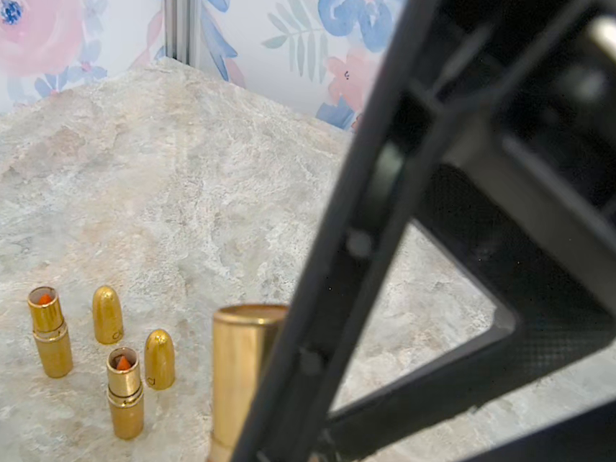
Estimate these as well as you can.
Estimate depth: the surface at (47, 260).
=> 14.3 inches
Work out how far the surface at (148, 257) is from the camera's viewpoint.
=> 15.3 inches
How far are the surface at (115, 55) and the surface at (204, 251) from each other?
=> 15.2 inches
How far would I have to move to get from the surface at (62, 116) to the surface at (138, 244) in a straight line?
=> 9.0 inches
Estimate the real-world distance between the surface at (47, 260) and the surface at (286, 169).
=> 10.1 inches
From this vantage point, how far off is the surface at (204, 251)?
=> 16.0 inches
